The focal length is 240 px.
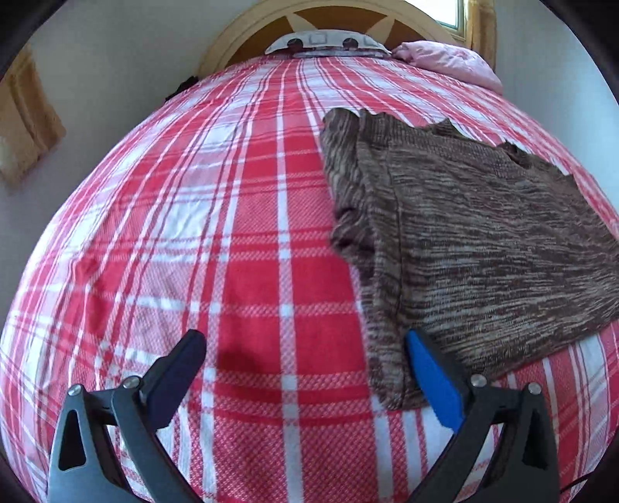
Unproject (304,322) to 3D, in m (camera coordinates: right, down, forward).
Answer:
(0.001, 0.031, 0.121)

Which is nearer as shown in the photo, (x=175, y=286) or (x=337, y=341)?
(x=337, y=341)

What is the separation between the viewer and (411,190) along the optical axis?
0.490ft

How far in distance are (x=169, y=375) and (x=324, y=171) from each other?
173 millimetres

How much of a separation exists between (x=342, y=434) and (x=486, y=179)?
0.241m

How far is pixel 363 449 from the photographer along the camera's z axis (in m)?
0.080

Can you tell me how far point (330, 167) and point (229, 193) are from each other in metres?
0.089

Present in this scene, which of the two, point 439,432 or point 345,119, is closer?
point 439,432

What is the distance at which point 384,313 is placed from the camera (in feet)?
0.353

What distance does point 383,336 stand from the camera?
10.4cm

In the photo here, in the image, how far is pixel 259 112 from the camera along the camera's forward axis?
0.311 m

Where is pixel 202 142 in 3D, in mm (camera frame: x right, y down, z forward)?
(-135, -164, 269)

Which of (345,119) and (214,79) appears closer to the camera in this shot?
(345,119)

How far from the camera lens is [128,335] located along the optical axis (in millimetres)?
118

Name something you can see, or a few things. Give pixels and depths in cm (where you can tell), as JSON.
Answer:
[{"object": "pink pillow", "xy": [448, 62]}, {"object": "whole bed", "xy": [240, 240], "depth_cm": 16.1}, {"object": "rounded wooden headboard", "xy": [341, 19]}]

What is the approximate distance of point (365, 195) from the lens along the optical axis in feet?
0.476

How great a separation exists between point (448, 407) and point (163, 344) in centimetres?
14.3

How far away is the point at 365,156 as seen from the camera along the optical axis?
0.172 metres
